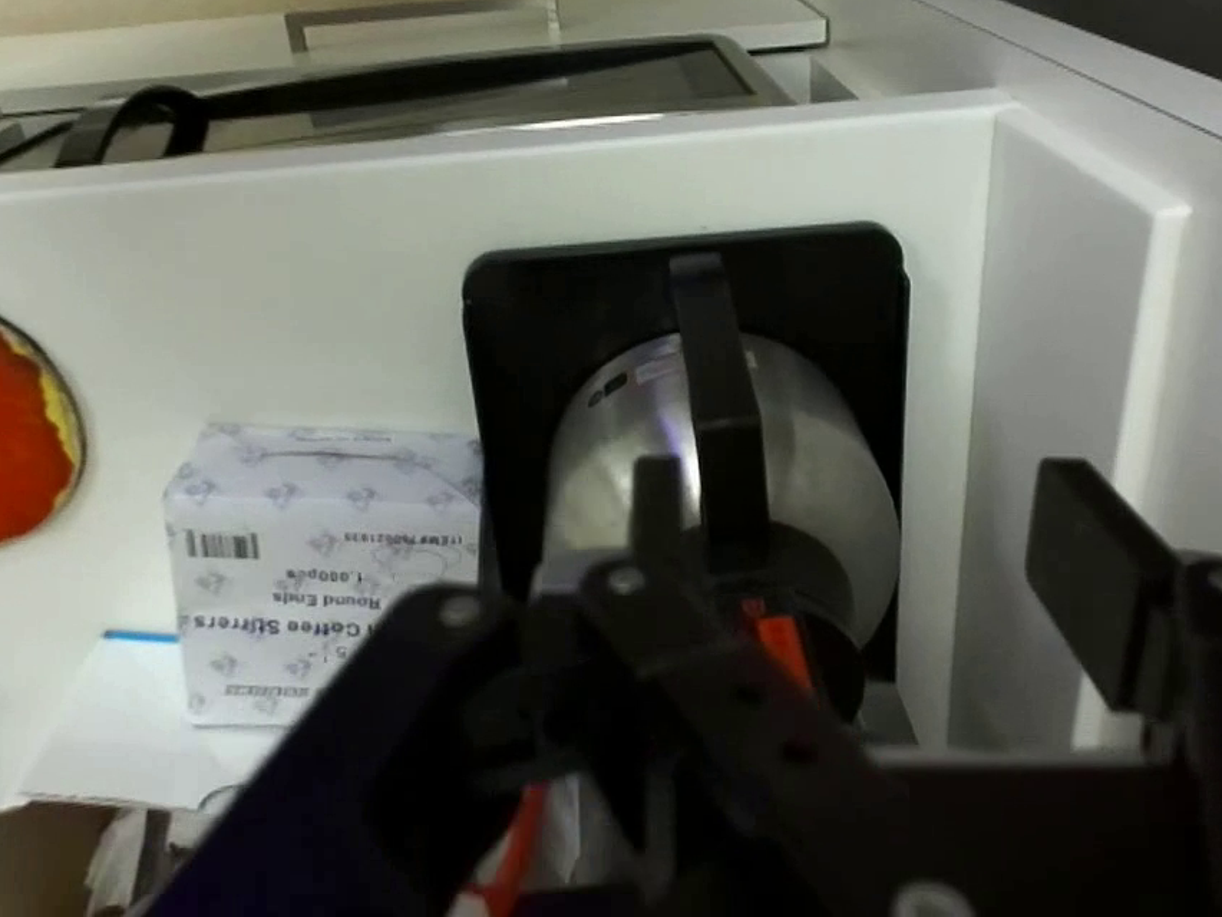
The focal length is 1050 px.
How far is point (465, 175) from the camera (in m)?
0.493
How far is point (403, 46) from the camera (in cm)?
92.4
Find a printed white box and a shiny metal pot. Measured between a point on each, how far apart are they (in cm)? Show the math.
Printed white box: at (321, 517), depth ≈ 49.7 cm
Shiny metal pot: at (628, 409), depth ≈ 47.5 cm
Gap in the image plane ≈ 15.4 cm
Depth gap = 49.7 - 47.5 = 2.2 cm
Distance = √(gap in the image plane² + depth gap²) = √(15.4² + 2.2²) = 15.6 cm
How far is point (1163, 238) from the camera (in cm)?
37.4
